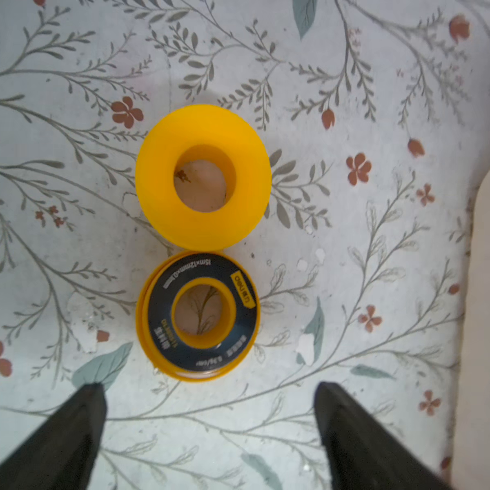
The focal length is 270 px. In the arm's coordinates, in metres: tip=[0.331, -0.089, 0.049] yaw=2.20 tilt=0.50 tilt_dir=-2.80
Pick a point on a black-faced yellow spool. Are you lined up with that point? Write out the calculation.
Black-faced yellow spool: at (242, 314)
Spot straight below the gripper: (208, 365)
Gap right in the picture ≈ 0.016 m
Gap up in the picture ≈ 0.020 m
Picture right, in the arm's axes = (cos(yaw), sin(yaw)) = (cos(2.20), sin(2.20)) = (-0.589, 0.808)
Picture up, in the arm's axes = (-sin(yaw), cos(yaw)) = (-0.808, -0.589)
Move = gap right · picture right + gap up · picture up = 0.016 · (-0.589, 0.808) + 0.020 · (-0.808, -0.589) = (-0.026, 0.001) m
Target = tip + move = (0.331, -0.089) + (-0.026, 0.001) = (0.305, -0.088) m
Distance to move = √((-0.026)² + 0.001²) = 0.026 m
Lined up (within 0.02 m)? 0.026 ≥ 0.02, so no
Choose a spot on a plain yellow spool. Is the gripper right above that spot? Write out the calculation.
Plain yellow spool: at (247, 178)
Spot straight below the gripper: (208, 365)
Gap right in the picture ≈ 0.017 m
Gap up in the picture ≈ 0.076 m
Picture right, in the arm's axes = (cos(yaw), sin(yaw)) = (cos(2.20), sin(2.20)) = (-0.589, 0.808)
Picture up, in the arm's axes = (-sin(yaw), cos(yaw)) = (-0.808, -0.589)
Move = gap right · picture right + gap up · picture up = 0.017 · (-0.589, 0.808) + 0.076 · (-0.808, -0.589) = (-0.071, -0.031) m
Target = tip + move = (0.331, -0.089) + (-0.071, -0.031) = (0.260, -0.120) m
Distance to move = √((-0.071)² + (-0.031)²) = 0.077 m
Lined up (within 0.02 m)? 0.077 ≥ 0.02, so no
